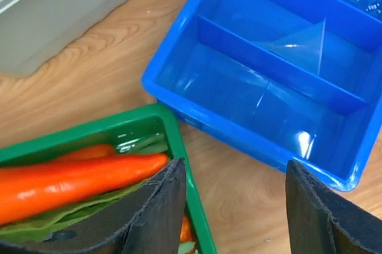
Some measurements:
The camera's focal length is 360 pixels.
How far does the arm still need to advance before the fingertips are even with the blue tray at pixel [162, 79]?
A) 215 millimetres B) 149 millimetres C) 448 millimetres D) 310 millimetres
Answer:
B)
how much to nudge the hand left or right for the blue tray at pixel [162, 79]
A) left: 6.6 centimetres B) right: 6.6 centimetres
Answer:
A)
